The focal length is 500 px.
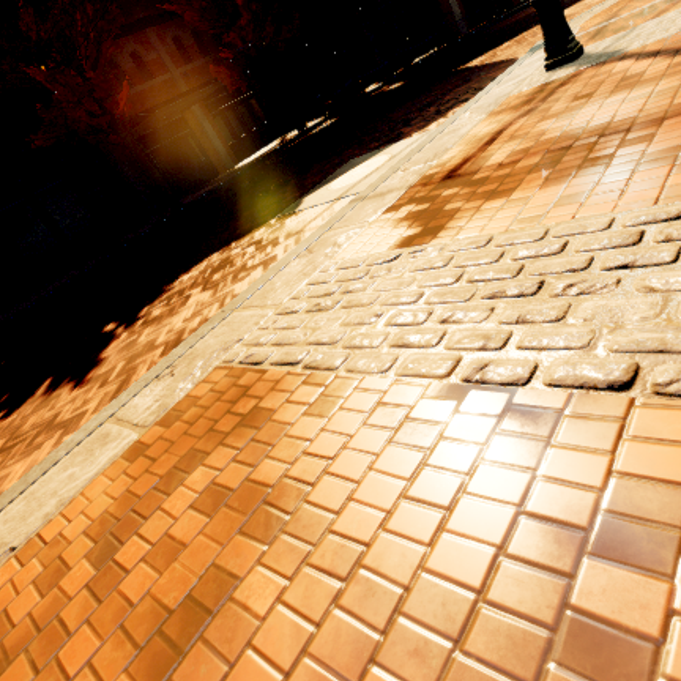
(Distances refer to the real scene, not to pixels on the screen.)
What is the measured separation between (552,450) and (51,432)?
4255 mm

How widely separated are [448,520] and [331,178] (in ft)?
23.5

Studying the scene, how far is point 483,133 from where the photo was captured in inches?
204

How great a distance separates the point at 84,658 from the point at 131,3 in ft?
73.2

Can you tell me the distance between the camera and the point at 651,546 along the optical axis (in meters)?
1.21

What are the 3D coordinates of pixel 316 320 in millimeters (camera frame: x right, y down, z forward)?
(-154, -135, 3202)

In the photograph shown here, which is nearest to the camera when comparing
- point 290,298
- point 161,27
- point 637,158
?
point 637,158

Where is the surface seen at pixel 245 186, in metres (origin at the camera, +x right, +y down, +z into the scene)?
(-2.62, -4.25, 13.63)

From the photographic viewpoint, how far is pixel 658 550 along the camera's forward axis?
1191mm

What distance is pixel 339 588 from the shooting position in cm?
155

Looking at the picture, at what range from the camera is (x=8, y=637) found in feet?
7.14

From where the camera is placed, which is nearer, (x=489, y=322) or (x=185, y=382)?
(x=489, y=322)

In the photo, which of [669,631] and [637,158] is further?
[637,158]

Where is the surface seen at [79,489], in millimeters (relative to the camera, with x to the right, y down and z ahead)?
(-1441, 811, 2905)

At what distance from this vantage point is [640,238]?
85.1 inches

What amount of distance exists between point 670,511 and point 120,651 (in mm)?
1748

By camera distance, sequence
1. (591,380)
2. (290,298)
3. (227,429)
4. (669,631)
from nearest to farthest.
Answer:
1. (669,631)
2. (591,380)
3. (227,429)
4. (290,298)

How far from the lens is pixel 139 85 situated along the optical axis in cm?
1845

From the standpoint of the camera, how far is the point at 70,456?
337cm

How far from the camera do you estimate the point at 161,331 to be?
5.38 meters

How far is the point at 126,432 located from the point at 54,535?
2.30 feet

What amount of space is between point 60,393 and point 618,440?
533 cm

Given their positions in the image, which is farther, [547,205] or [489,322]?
[547,205]
